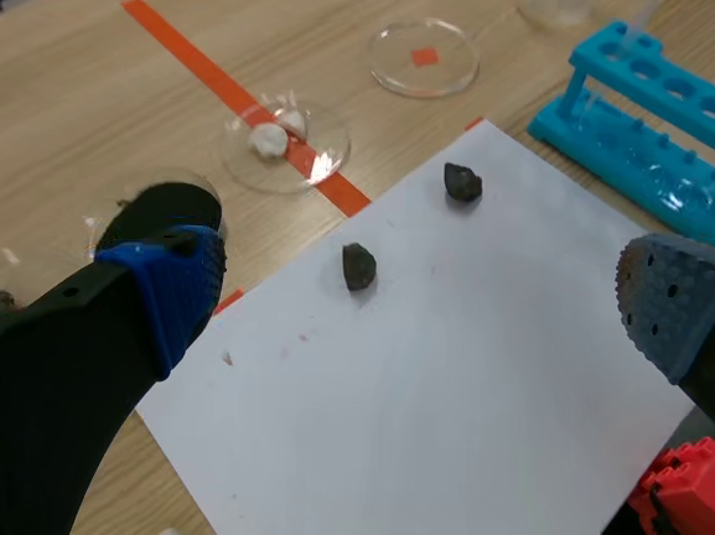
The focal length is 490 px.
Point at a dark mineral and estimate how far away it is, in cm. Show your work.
Position in the image: (357, 261)
Opposite edges: (359, 245), (359, 289)
Apparent size = 289 - 245 = 44 px
True size ~ 2.5 cm
Distance = focal length * true size / apparent size = 490 * 2.5 / 44 = 27.8 cm
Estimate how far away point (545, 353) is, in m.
0.267
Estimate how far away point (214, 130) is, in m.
0.356
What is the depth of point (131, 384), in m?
0.086
